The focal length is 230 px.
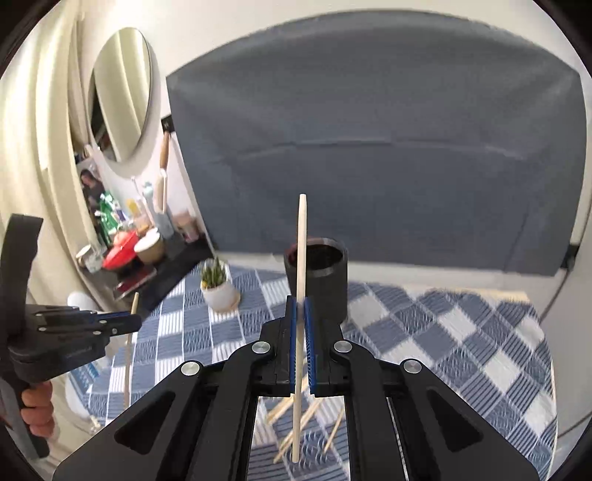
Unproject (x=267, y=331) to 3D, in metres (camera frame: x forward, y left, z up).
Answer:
(0.091, 0.012, -0.036)

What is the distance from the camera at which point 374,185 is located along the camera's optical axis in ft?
1.507

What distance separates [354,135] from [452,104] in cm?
22.4

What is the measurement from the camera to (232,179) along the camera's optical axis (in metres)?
0.584

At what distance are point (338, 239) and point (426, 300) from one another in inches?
10.37

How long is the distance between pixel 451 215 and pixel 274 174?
42.9 centimetres

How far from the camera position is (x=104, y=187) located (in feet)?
2.799

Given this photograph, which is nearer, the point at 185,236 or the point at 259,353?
the point at 259,353

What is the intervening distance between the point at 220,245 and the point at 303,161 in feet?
1.395

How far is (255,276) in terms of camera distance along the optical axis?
61.2 cm

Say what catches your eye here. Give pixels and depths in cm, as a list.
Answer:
- pale chopstick [302,237]: 13.8 cm

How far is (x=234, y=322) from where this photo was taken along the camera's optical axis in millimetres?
480

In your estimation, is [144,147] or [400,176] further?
[144,147]

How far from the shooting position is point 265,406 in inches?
12.14

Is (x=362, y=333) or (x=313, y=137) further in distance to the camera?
(x=313, y=137)

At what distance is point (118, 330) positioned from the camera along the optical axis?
0.488 ft

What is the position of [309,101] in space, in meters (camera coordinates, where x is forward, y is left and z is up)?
(0.407, -0.029, 0.303)

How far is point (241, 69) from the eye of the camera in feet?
1.320
